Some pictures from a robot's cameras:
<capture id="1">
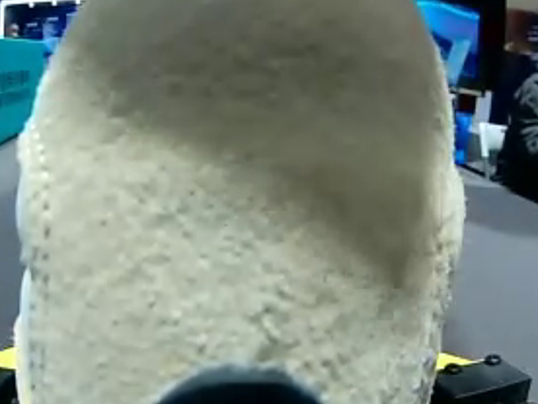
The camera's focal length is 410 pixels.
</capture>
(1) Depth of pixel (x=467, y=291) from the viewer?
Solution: approximately 8.1 inches
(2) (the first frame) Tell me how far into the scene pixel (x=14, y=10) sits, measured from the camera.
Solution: approximately 161.6 inches
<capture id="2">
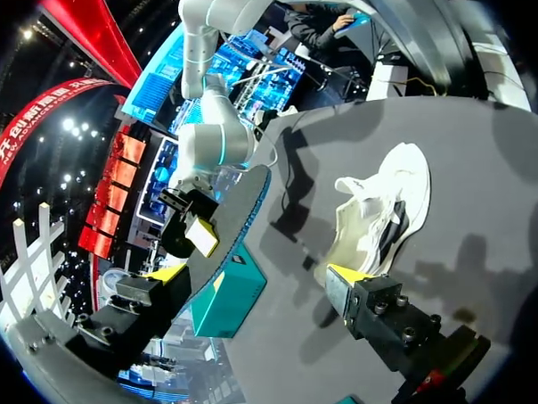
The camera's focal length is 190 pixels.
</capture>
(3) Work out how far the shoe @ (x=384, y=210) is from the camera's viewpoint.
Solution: approximately 8.7 inches
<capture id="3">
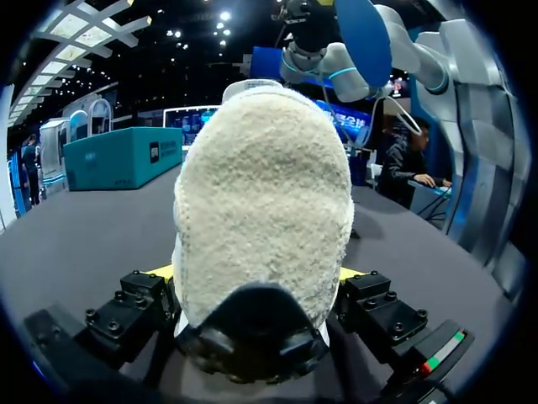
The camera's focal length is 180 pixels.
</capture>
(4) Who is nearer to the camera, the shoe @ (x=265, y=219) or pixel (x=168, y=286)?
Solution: the shoe @ (x=265, y=219)
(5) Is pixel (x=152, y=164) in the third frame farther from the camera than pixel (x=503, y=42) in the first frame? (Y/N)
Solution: N
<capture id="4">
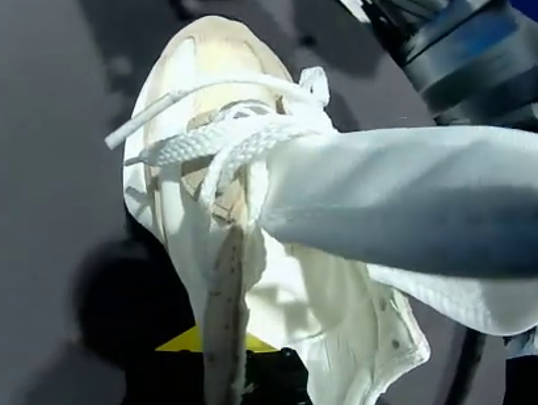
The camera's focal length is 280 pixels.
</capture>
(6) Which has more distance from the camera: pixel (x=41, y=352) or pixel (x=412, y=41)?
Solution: pixel (x=412, y=41)
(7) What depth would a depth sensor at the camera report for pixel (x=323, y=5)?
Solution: approximately 12.2 inches
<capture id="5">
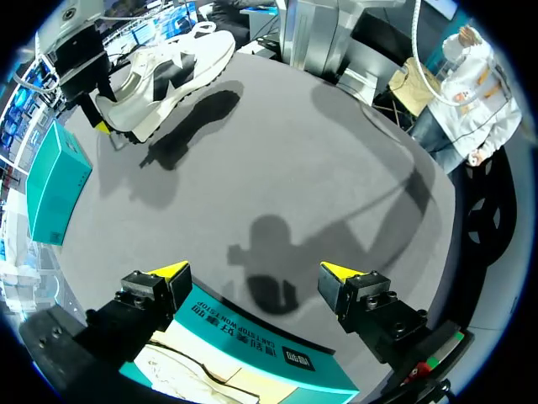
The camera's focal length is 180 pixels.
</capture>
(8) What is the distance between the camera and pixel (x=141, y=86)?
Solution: approximately 7.1 inches
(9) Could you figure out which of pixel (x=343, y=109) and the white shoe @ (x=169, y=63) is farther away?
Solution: pixel (x=343, y=109)
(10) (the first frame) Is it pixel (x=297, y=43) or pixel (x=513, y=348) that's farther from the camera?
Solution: pixel (x=513, y=348)
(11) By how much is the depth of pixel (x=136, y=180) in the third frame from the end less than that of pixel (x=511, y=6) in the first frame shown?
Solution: 123.2 inches
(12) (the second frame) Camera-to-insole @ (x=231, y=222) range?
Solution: approximately 6.7 inches
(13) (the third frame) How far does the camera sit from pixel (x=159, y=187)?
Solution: approximately 13.6 inches
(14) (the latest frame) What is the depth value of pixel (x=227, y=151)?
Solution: approximately 13.9 inches
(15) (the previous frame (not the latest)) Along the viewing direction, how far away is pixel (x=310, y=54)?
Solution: approximately 10.9 inches
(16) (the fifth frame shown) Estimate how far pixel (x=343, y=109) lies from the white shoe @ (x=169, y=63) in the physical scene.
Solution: approximately 16.4 inches
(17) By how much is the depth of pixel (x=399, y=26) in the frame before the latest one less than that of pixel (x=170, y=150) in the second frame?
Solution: 152.3 inches
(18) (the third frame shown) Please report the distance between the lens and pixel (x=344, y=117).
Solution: approximately 95.8 inches
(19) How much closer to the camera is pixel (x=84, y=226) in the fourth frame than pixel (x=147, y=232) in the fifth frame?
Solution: 5.3 inches
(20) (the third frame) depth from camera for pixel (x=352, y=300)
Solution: approximately 2.5 inches
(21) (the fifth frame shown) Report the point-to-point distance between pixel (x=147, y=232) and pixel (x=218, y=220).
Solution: approximately 6.2 inches
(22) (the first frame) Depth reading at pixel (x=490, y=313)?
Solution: approximately 7.3 inches
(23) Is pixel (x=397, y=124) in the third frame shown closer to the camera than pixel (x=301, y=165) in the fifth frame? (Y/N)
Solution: N
